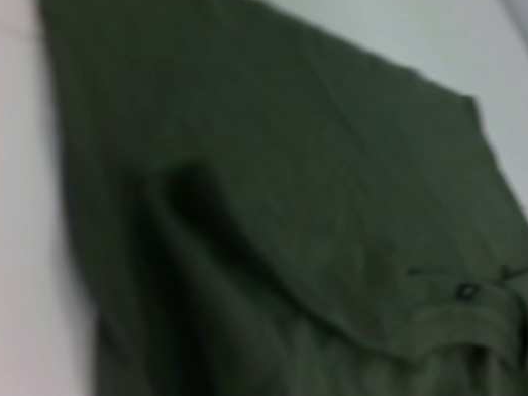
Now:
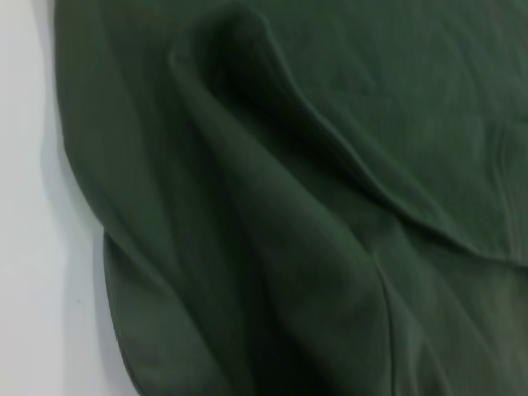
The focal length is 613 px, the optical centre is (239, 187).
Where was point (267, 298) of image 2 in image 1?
[210, 375]
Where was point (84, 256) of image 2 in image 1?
[76, 334]
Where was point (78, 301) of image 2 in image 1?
[71, 370]
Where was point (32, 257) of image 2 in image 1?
[39, 333]
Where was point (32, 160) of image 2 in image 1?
[40, 257]
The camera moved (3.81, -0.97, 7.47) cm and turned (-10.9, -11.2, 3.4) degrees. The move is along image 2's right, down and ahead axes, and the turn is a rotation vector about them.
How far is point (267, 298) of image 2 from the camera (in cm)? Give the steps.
Same point in image 1: (210, 375)
Lens distortion: small
Without the rotation = (210, 375) rotated by (10.9, 11.2, -3.4) degrees = (337, 252)
Disparity in x = 337 − 267 = 70 px
Pixels from centre = 337 − 239 = 98 px
Depth = (focal length × move right − pixels from centre × move ahead) / disparity = (613 × 3.81 − 98 × 7.47) / 70 = (2335.53 − 732.06) / 70 = 1603.47 / 70 = 22.9 cm
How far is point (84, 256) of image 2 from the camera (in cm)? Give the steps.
Same point in image 1: (76, 334)
Lens distortion: small
Without the rotation = (76, 334) rotated by (10.9, 11.2, -3.4) degrees = (207, 217)
Disparity in x = 207 − 84 = 123 px
Pixels from centre = 207 − 239 = -32 px
Depth = (focal length × move right − pixels from centre × move ahead) / disparity = (613 × 3.81 − (-32) × 7.47) / 123 = (2335.53 − (-239.04)) / 123 = 2574.57 / 123 = 20.9 cm
